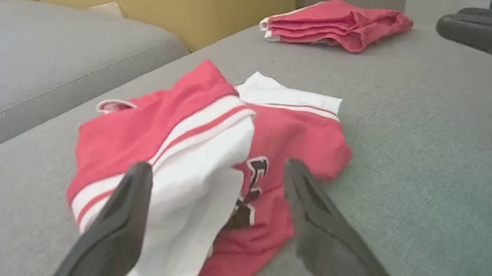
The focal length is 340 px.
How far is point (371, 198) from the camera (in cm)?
23.9
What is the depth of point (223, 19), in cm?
74.3
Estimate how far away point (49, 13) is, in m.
0.977
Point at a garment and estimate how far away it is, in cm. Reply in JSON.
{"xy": [330, 21], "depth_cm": 43.8}
